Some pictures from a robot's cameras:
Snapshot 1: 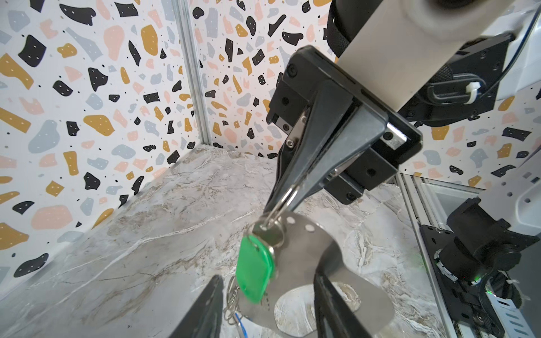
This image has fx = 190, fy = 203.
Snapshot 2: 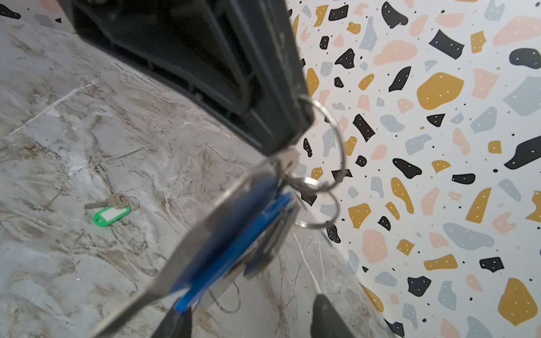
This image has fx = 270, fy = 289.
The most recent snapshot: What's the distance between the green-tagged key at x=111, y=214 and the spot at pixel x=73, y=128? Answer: around 15.8 centimetres
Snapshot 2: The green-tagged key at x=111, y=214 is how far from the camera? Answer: around 34.6 centimetres
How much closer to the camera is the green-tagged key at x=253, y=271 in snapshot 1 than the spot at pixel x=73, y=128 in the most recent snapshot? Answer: 30.6 centimetres
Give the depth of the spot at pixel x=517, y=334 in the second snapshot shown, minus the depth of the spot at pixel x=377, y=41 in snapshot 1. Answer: 33.5 centimetres
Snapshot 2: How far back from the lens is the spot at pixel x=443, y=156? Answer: around 48.5 centimetres
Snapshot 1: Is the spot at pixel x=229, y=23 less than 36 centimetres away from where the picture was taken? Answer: no
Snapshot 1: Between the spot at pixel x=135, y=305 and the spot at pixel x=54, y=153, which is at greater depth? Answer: the spot at pixel x=54, y=153
